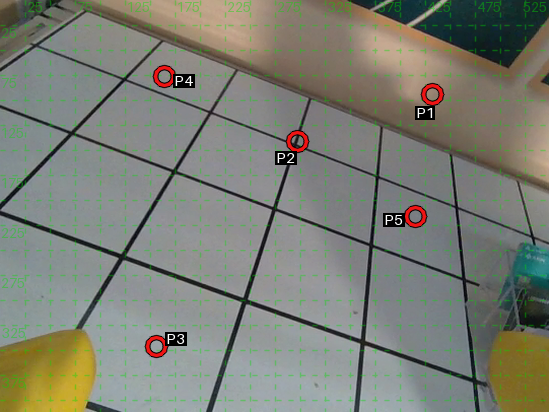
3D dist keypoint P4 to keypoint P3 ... 309 mm
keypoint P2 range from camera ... 450 mm
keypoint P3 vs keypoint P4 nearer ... Keypoint P3
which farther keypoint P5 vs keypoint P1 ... Keypoint P1
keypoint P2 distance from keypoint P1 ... 200 mm
